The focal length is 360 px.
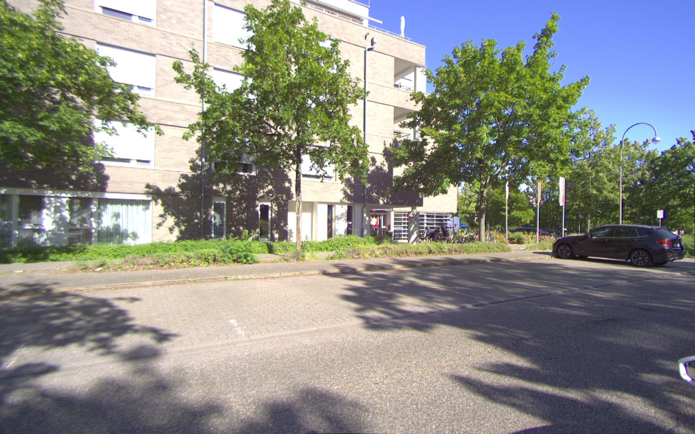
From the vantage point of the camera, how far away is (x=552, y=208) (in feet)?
147

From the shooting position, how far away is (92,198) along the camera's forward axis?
46.5ft

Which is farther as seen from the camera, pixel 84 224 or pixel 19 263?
pixel 84 224

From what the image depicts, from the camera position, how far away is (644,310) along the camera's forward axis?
620 cm

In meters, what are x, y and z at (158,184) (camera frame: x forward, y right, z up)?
(15.12, -8.14, 1.41)

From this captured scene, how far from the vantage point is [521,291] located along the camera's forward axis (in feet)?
25.7

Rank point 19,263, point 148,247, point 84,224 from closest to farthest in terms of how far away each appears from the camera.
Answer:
point 19,263, point 148,247, point 84,224

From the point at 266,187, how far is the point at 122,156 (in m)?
6.09

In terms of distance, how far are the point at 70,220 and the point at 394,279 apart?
13.0 metres

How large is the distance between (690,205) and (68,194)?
54.7 metres

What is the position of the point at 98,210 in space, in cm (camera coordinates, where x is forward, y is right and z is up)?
(1441, -1018, 36)

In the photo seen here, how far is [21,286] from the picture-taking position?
23.0ft

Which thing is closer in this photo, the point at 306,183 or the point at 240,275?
the point at 240,275

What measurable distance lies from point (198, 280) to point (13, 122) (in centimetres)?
471

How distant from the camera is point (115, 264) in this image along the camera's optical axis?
31.1ft

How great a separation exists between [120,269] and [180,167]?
751 cm

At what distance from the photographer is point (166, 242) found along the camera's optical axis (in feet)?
42.3

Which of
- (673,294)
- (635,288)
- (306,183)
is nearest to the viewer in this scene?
(673,294)

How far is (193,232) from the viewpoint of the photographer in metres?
15.9

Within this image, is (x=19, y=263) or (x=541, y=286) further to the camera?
(x=19, y=263)

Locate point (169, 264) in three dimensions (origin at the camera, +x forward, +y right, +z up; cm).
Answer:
(988, -502, -120)

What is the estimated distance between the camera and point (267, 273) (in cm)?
938

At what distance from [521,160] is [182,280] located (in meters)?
15.4
